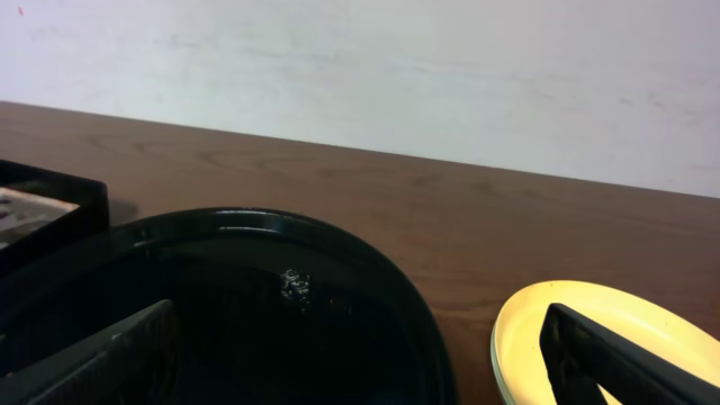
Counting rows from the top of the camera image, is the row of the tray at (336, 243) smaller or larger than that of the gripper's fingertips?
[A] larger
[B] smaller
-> [B] smaller
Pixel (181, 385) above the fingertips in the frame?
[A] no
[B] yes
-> [A] no
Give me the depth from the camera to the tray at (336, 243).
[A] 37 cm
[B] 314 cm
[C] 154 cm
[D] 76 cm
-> [A] 37 cm
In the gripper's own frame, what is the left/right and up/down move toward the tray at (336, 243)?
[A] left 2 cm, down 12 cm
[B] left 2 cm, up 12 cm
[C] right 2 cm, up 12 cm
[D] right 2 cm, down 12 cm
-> [A] left 2 cm, down 12 cm
